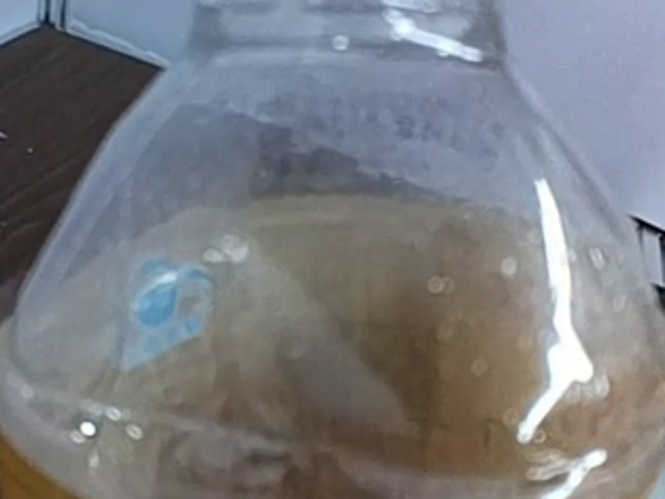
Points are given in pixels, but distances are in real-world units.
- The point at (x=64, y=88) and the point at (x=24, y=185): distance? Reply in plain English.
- I'd say 17.4cm.
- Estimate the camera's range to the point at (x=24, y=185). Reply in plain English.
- Depth: 54.2cm.
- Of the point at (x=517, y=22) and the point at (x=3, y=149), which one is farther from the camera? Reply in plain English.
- The point at (x=517, y=22).
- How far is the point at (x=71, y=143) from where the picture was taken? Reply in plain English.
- I'd estimate 60.5cm.
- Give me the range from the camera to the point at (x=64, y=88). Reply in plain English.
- Its depth is about 67.4cm.
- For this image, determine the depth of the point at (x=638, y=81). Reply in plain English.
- The depth is 65.9cm.
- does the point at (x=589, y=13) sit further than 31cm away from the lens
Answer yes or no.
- yes
